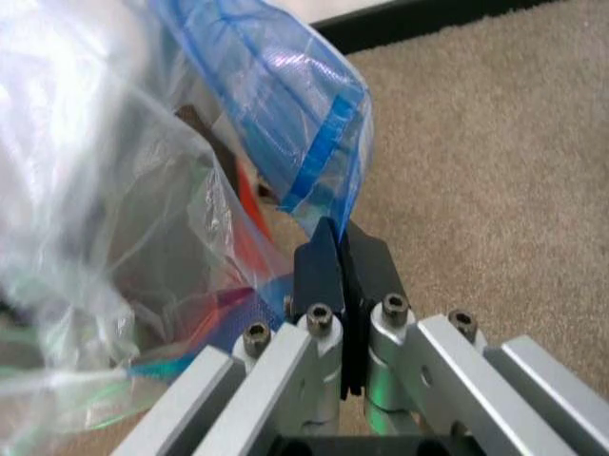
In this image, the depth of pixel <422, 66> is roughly 0.438 m.
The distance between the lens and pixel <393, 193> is 0.373 m.
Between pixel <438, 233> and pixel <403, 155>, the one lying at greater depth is pixel <403, 155>.
